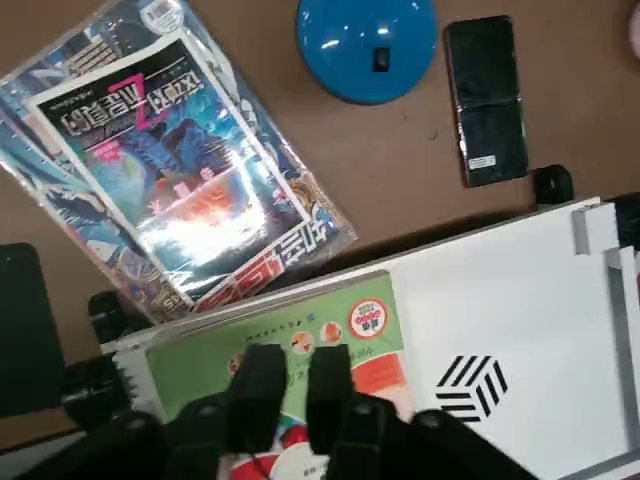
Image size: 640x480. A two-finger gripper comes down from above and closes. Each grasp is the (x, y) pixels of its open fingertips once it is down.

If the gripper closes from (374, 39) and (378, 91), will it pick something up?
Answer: Yes

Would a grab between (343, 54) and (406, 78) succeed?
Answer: Yes

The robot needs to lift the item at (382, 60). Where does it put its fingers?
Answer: [[357, 65], [394, 65]]

